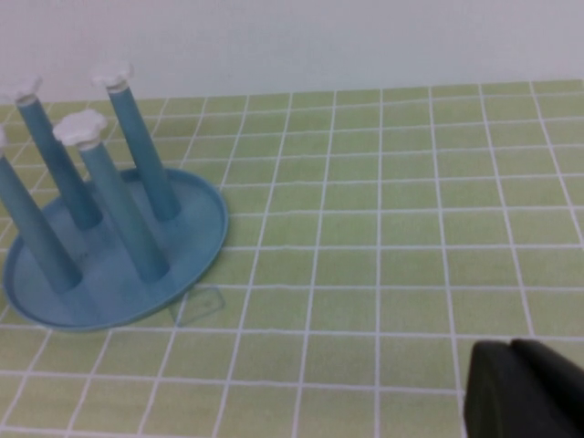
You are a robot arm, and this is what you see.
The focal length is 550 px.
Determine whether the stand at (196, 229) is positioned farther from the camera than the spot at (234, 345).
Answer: Yes
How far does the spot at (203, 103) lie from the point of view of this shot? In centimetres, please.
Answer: 64.6
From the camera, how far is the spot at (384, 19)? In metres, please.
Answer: 0.561
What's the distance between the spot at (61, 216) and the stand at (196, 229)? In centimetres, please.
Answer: 13.5
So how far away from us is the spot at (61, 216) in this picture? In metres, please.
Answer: 0.518
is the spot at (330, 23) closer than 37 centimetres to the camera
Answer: No
